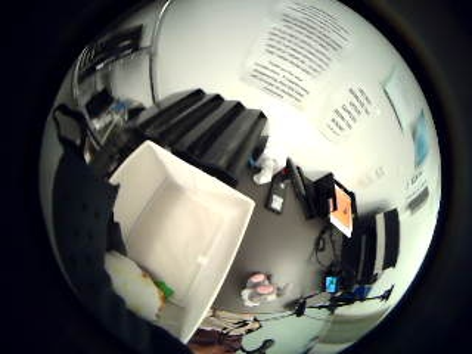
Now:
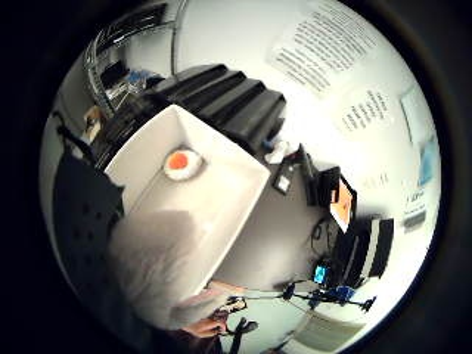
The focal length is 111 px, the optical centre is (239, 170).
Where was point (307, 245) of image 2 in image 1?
[312, 259]
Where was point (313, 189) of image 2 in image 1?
[309, 202]
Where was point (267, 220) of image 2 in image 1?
[265, 243]
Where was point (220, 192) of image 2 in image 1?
[209, 223]
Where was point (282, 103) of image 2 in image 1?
[262, 121]
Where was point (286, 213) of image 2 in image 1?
[284, 232]
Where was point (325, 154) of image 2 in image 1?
[315, 162]
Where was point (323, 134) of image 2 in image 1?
[310, 144]
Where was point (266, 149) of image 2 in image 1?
[253, 169]
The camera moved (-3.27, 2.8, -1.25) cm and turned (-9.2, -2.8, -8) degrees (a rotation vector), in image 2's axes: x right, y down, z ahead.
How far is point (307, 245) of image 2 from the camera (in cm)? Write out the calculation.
Same point in image 1: (312, 259)
Lens distortion: too large to triangulate
Depth ≈ 43.3 cm
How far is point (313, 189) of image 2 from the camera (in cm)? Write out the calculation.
Same point in image 1: (309, 202)
Lens distortion: too large to triangulate
Depth ≈ 54.0 cm
